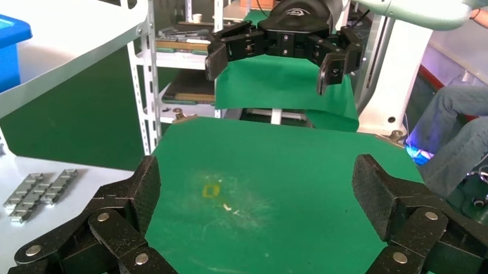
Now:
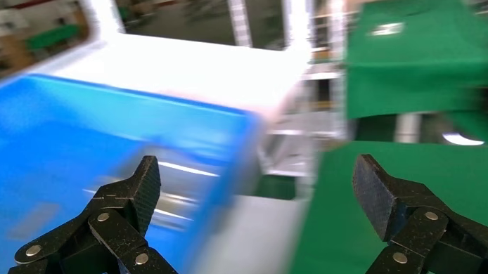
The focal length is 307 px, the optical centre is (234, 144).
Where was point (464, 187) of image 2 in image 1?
[281, 155]
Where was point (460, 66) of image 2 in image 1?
[313, 70]
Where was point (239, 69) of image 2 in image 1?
[70, 14]
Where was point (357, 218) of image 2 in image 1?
[183, 177]
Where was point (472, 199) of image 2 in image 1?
[284, 164]
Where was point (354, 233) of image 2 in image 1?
[176, 189]
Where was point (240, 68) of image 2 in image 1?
[72, 13]
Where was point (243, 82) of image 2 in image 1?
[69, 25]
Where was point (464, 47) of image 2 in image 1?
hidden
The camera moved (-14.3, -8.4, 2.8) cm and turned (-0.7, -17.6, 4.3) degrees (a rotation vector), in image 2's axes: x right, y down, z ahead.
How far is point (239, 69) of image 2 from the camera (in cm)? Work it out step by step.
Same point in image 1: (70, 14)
Lens distortion: small
Without the rotation = (70, 14) rotated by (0.7, 17.6, -4.3) degrees = (168, 32)
Parallax in x = 168 - 239 = -71 px
Pixels from centre = 168 - 234 = -66 px
Depth = (focal length * move right - pixels from centre * move ahead) / parallax = (307 * (-14.3) - (-66) * 2.8) / (-71) = (-4390.1 - (-184.8)) / (-71) = -4205.3 / (-71) = 59.2 cm
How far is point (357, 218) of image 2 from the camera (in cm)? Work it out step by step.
Same point in image 1: (183, 177)
Lens distortion: small
Without the rotation = (183, 177) rotated by (0.7, 17.6, -4.3) degrees = (280, 173)
Parallax in x = 280 - 357 = -77 px
Pixels from centre = 280 - 234 = 46 px
Depth = (focal length * move right - pixels from centre * move ahead) / parallax = (307 * (-14.3) - 46 * 2.8) / (-77) = (-4390.1 - 128.8) / (-77) = -4518.9 / (-77) = 58.7 cm
